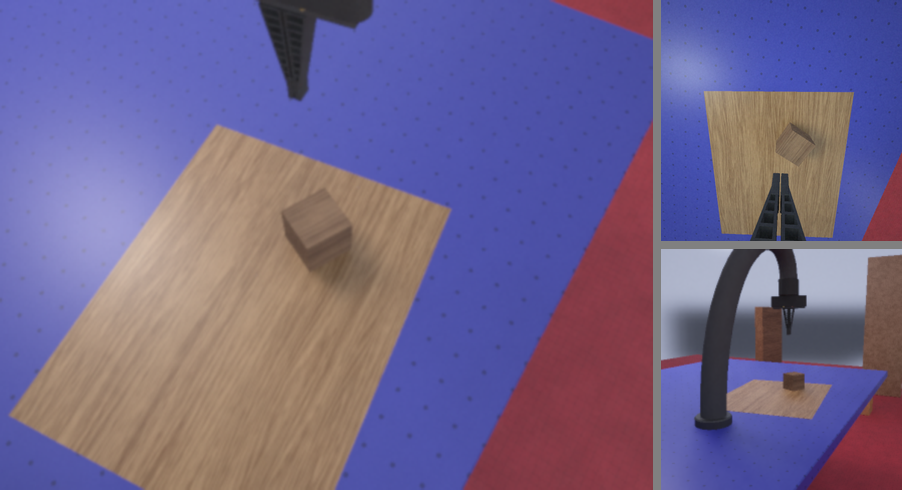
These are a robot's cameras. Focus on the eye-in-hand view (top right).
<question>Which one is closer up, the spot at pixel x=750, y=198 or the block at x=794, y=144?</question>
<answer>the block at x=794, y=144</answer>
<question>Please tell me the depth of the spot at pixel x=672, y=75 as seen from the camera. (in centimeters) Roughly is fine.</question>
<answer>roughly 27 cm</answer>
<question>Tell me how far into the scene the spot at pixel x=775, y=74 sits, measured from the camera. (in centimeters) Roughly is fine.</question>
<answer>roughly 28 cm</answer>
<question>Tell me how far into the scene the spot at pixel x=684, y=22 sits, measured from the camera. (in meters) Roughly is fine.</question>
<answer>roughly 0.25 m</answer>
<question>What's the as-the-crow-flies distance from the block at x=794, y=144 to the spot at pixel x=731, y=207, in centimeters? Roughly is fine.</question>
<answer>roughly 28 cm</answer>
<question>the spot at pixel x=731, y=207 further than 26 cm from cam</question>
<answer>yes</answer>
